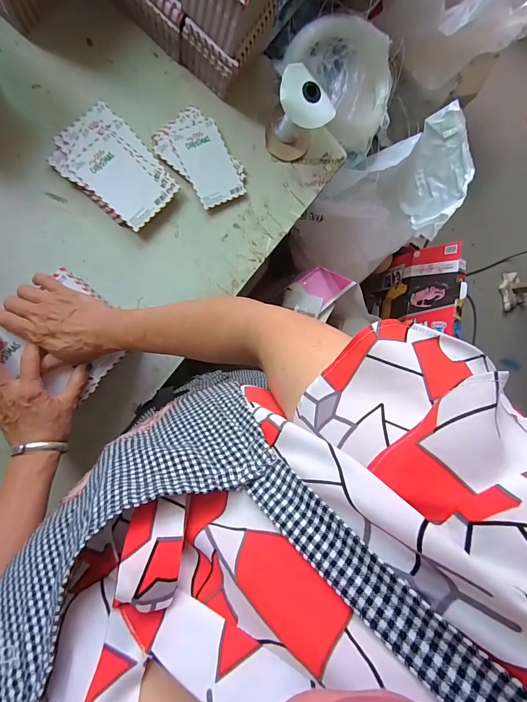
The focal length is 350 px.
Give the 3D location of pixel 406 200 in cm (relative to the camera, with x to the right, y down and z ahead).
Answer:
(43.7, -45.7, 105.3)

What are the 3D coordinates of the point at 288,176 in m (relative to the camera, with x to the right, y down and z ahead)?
(0.044, -0.311, 0.615)

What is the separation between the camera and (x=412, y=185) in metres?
1.012

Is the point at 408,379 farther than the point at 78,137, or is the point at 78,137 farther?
the point at 78,137

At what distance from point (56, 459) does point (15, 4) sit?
0.568 m

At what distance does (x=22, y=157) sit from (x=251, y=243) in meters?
0.348

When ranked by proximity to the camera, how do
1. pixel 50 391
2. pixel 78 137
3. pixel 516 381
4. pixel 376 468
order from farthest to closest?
pixel 516 381
pixel 78 137
pixel 50 391
pixel 376 468

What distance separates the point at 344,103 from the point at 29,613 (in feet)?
3.363

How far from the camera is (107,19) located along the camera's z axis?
504mm

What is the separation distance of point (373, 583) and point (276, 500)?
0.054 meters

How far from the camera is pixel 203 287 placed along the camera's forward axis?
57.3 centimetres

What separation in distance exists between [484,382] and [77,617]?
221 mm

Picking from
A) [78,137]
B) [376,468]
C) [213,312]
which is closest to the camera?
[376,468]

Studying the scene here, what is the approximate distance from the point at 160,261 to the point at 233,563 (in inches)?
19.13

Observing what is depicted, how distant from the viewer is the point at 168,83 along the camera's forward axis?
538mm

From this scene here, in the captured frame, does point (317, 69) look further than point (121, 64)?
Yes

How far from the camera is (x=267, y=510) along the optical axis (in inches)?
6.60

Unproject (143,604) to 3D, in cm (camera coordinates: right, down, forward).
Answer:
(-5.3, 11.3, 15.4)

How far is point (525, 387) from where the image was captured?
1886mm

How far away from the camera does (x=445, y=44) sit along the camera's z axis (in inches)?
46.59

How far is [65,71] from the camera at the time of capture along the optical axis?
19.38 inches

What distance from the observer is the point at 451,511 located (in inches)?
5.10

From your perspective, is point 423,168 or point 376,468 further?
point 423,168
